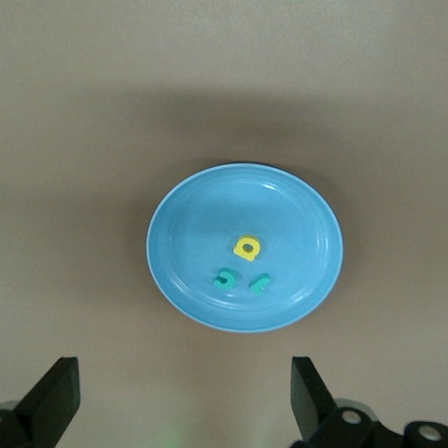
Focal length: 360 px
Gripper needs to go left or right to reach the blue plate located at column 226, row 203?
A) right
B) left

A

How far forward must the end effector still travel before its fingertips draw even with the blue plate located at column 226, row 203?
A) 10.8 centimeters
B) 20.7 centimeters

B

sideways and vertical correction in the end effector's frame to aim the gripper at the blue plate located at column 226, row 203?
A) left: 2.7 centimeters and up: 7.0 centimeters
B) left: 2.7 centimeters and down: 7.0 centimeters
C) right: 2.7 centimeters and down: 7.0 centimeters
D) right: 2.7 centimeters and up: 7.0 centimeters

D

